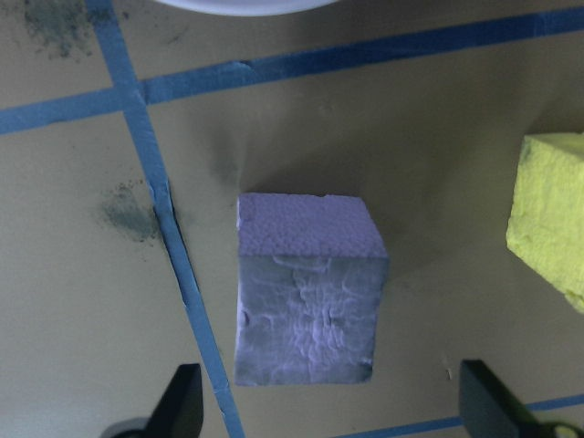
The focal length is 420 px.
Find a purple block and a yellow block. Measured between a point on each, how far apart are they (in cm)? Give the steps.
Purple block: pixel (306, 292), depth: about 15.7 cm
Yellow block: pixel (553, 214), depth: about 18.2 cm
Offset in the image plane: about 11.1 cm
Depth offset = 18.2 - 15.7 = 2.5 cm
Distance = sqrt(offset in the image plane^2 + depth offset^2) = sqrt(11.1^2 + 2.5^2) = 11.4 cm
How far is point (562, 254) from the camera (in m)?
0.179
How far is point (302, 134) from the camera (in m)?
0.191
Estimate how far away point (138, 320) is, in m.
0.228
